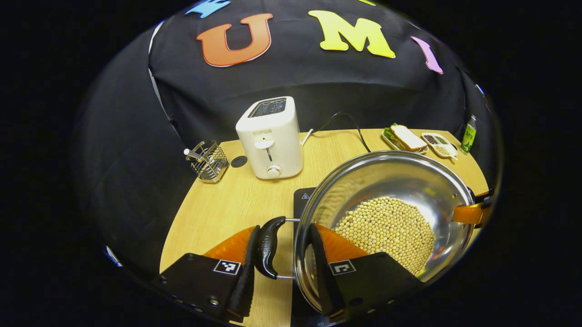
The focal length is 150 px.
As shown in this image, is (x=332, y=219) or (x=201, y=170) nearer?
(x=332, y=219)

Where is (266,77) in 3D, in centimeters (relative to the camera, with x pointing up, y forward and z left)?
(33.9, 40.1, 8.1)

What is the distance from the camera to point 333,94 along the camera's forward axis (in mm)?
441

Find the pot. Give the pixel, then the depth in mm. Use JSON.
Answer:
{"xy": [386, 213], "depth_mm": 176}

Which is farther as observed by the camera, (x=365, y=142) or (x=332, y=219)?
(x=365, y=142)

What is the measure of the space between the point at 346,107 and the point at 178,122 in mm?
696

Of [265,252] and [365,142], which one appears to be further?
[365,142]

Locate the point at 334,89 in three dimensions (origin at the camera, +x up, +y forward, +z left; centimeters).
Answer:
(30.7, 42.6, -15.7)

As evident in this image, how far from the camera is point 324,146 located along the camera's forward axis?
0.410 metres

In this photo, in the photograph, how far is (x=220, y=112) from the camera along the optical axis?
18.70 inches

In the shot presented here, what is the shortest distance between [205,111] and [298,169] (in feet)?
1.501

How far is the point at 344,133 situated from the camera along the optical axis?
1.495 ft

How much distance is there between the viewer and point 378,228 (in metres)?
0.162

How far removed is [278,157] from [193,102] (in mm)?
473

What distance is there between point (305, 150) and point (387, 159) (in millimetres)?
254

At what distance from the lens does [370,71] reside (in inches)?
14.20

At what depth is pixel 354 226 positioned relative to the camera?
6.76 inches

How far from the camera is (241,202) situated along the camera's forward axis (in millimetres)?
282
